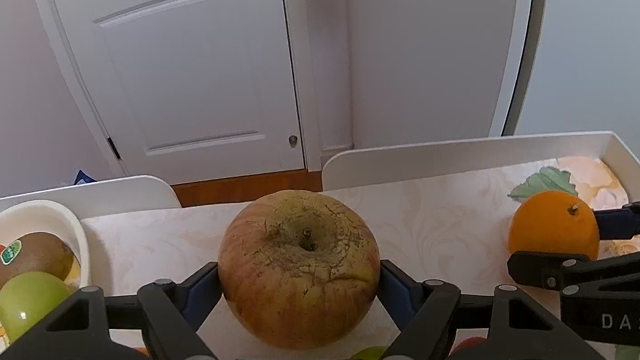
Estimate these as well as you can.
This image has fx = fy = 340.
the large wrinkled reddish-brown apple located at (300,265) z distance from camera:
11.7 cm
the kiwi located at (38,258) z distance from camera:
17.1 cm
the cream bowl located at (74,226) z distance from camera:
19.1 cm
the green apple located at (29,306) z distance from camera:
12.8 cm
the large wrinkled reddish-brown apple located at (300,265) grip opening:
6.4 cm
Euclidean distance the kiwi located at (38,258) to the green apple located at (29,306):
5.5 cm
